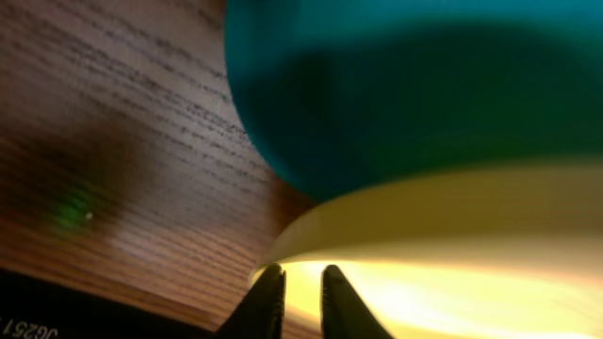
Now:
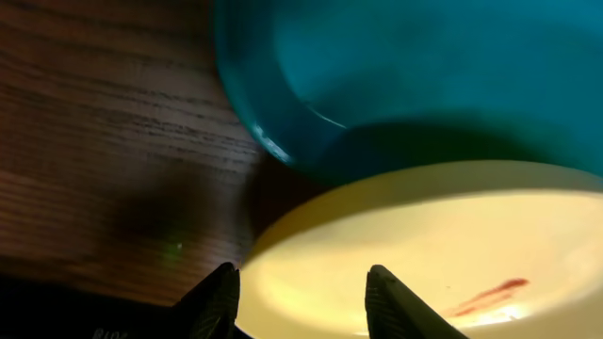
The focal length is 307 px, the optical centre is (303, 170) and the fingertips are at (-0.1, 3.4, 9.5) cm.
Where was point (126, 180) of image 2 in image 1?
[34, 119]
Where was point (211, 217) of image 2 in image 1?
[142, 190]
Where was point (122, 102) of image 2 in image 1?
[60, 13]
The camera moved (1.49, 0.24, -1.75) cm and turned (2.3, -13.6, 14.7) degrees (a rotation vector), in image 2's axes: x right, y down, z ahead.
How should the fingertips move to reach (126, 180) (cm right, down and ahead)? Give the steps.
Match in image 1: (34, 119)
Lens distortion: small, but the shift is too small to rely on once the turn is undone
Estimated depth ≈ 12.5 cm
Right of the camera = (x − centre x) × depth ÷ focal length = (126 − 303) × 12.5 ÷ 307 = -7.2 cm
Down from the camera = (y − centre y) × depth ÷ focal length = (180 − 170) × 12.5 ÷ 307 = 0.4 cm
Offset = (right, down, depth) − fingertips = (-7.2, 0.4, 12.5) − (-0.1, 3.4, 9.5) = (-7.1, -3.0, 3.0) cm
Between the fingers? no
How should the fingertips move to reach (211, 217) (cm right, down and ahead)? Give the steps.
Match in image 1: (142, 190)
Lens distortion: small
With the camera's turn undone = (142, 190) rotated by (-2.3, 13.6, -14.7) degrees = (235, 228)
Parallax in x = 235 − 211 = 24 px
Pixels from centre = 235 − 303 = -68 px
Depth = (focal length × move right − pixels from centre × move ahead) ÷ parallax = (307 × 1.49 − (-68) × (-1.75)) ÷ 24 = (457.43 − 119) ÷ 24 = 338.43 ÷ 24 = 14.1 cm
Right of the camera = (x − centre x) × depth ÷ focal length = (211 − 303) × 14.1 ÷ 307 = -4.2 cm
Down from the camera = (y − centre y) × depth ÷ focal length = (217 − 170) × 14.1 ÷ 307 = 2.2 cm
Offset = (right, down, depth) − fingertips = (-4.2, 2.2, 14.1) − (-0.1, 3.4, 9.5) = (-4.1, -1.2, 4.6) cm
Between the fingers? no
